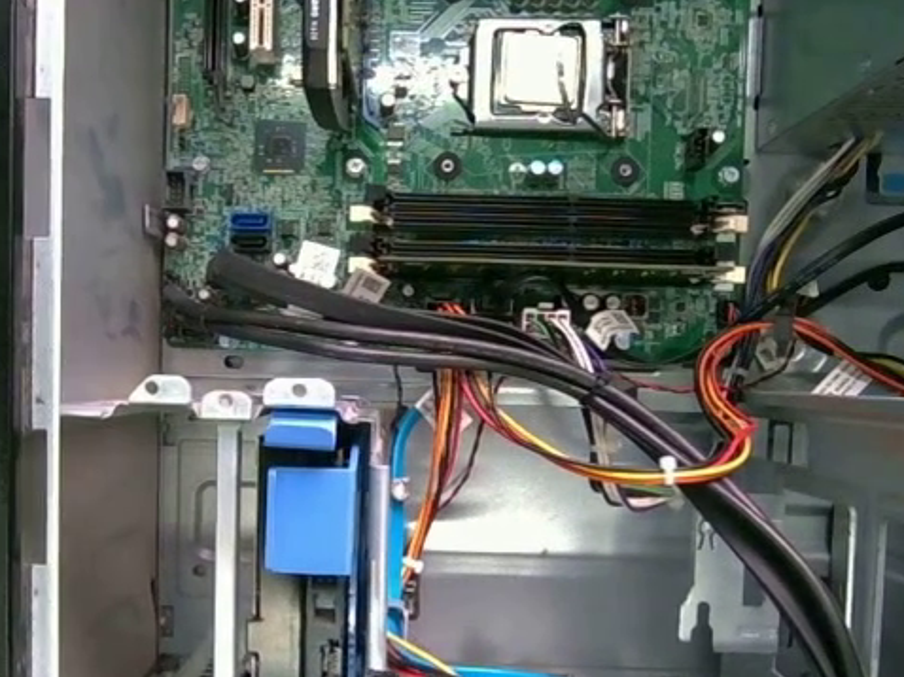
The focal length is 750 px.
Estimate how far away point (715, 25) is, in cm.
31.0
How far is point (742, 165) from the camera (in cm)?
31.2
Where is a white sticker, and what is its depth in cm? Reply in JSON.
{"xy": [846, 381], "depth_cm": 27.5}
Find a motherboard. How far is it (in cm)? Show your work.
Location: (492, 131)
Endpoints: (166, 144), (743, 154)
Apparent size = sqrt((743 - 166)**2 + (154 - 144)**2) = 577 px
True size ~ 24.4 cm
Depth = focal length * true size / apparent size = 750 * 24.4 / 577 = 31.7 cm
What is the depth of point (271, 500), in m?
0.181
